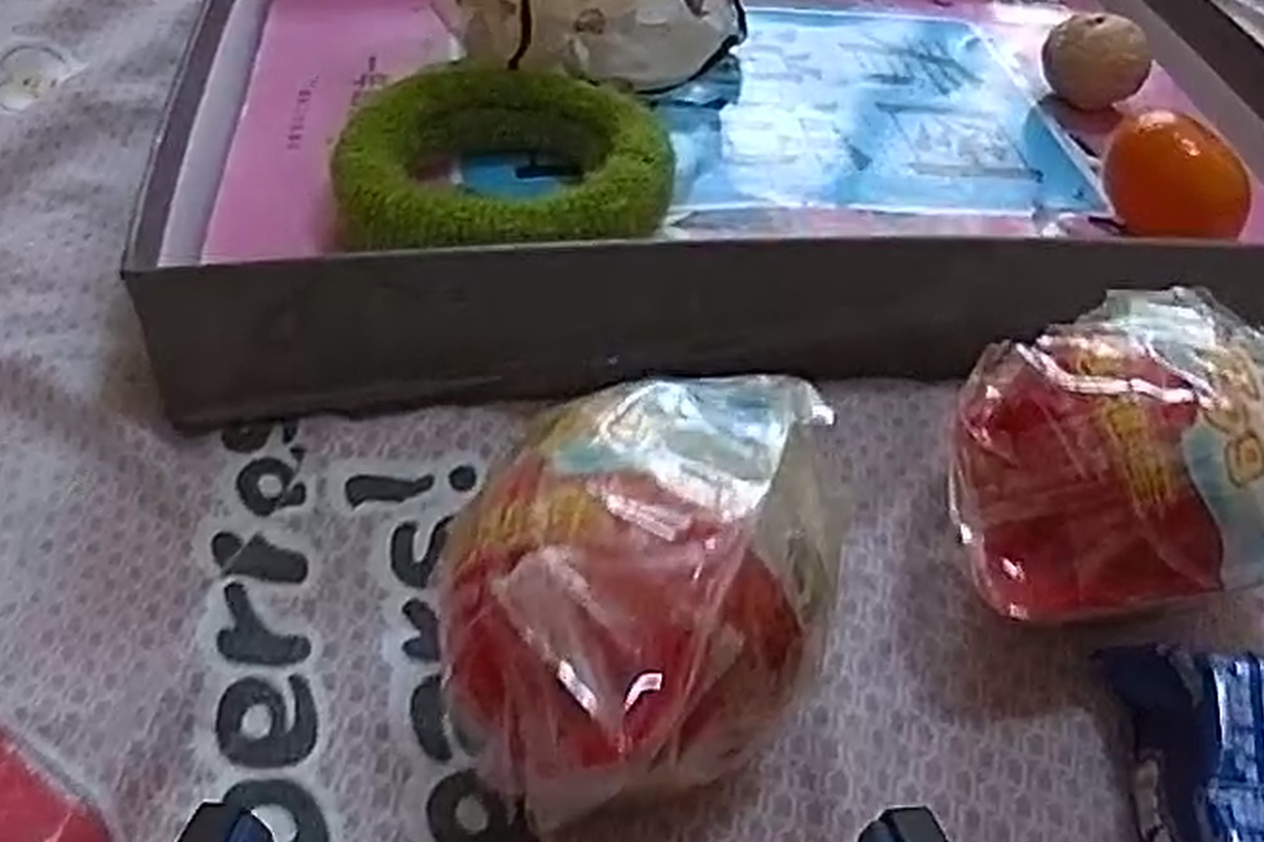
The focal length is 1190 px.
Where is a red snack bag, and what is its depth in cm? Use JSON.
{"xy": [635, 608], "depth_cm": 13.6}
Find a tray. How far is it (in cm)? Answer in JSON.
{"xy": [789, 340], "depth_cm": 23.0}
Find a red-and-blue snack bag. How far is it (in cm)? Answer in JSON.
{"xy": [1144, 455], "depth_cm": 16.1}
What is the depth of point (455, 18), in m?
0.28
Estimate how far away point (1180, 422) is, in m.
0.16
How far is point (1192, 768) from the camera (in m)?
0.15
